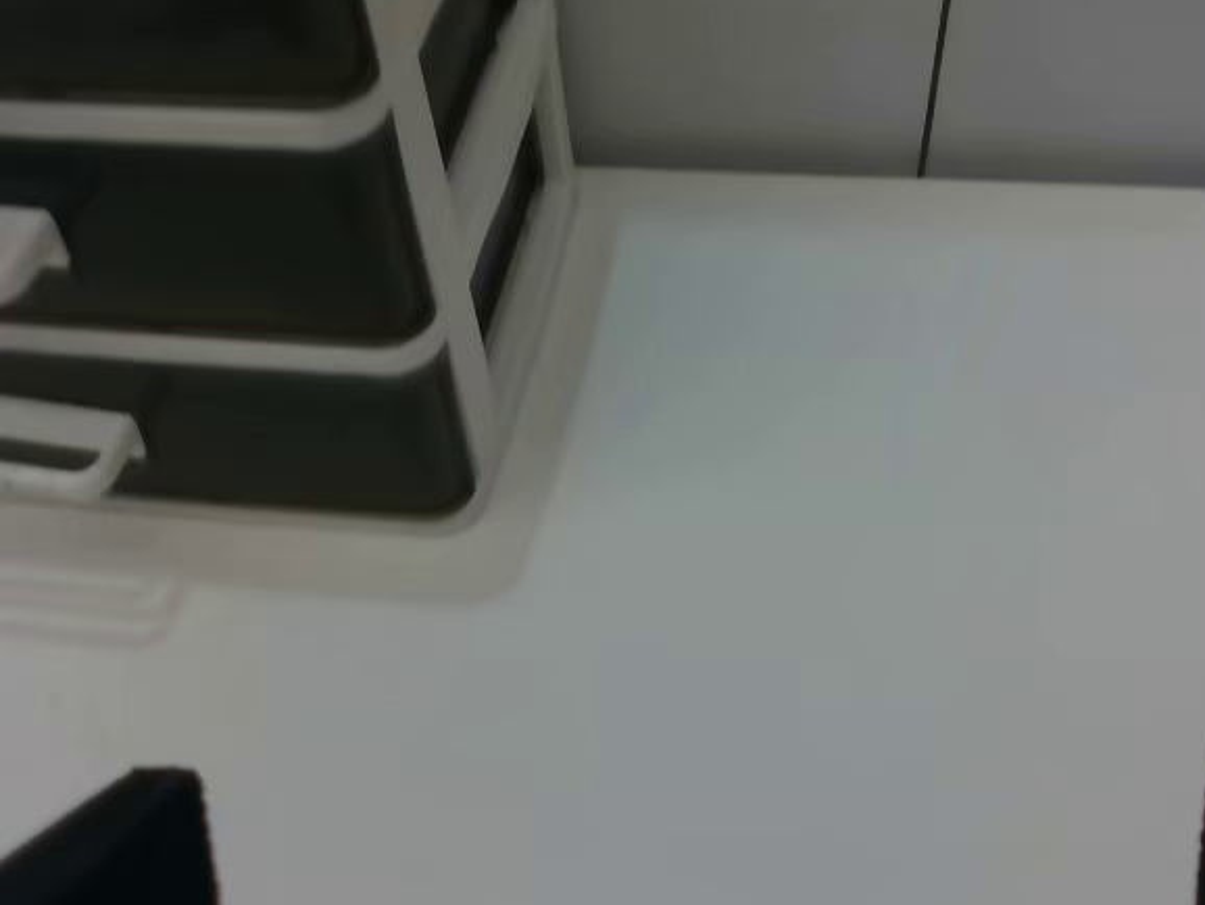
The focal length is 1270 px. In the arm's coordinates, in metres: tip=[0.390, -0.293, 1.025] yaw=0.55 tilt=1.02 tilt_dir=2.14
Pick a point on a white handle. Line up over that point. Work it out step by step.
White handle: at (44, 424)
Going straight down, the gripper lands: below the image
Gap right in the image ≈ -0.219 m
Gap up in the image ≈ 0.242 m
Image right, in the arm's axes = (cos(yaw), sin(yaw)) = (cos(0.55), sin(0.55)) = (0.853, 0.523)
Image up, in the arm's axes = (-sin(yaw), cos(yaw)) = (-0.523, 0.853)
Move = gap right * image right + gap up * image up = -0.219 * (0.853, 0.523) + 0.242 * (-0.523, 0.853) = (-0.313, 0.092) m
New position = tip + move = (0.390, -0.293) + (-0.313, 0.092) = (0.077, -0.201) m
Distance to move = sqrt((-0.313)^2 + 0.092^2) = 0.326 m
Already lined up (within 0.02 m)? 0.326 >= 0.02, so no
